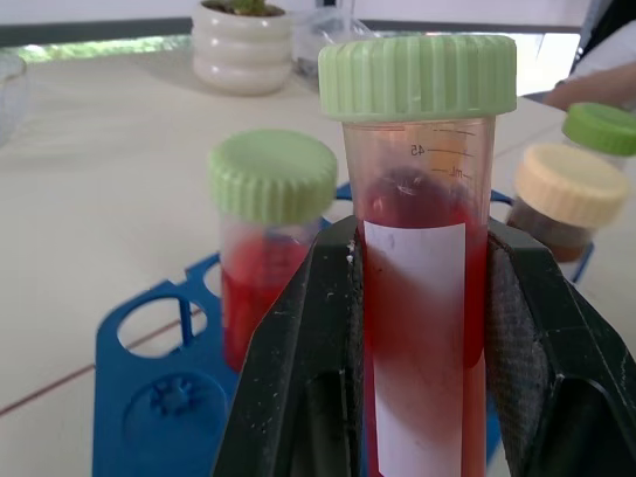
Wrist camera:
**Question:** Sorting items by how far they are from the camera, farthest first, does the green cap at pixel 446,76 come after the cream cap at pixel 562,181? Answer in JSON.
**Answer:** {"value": "yes"}

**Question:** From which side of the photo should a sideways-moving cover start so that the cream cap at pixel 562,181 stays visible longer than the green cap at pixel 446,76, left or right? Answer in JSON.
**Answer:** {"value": "left"}

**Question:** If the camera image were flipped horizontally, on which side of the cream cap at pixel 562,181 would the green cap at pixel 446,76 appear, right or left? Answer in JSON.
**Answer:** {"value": "right"}

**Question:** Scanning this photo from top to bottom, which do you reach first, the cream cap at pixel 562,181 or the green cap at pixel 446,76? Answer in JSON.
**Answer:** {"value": "the green cap"}

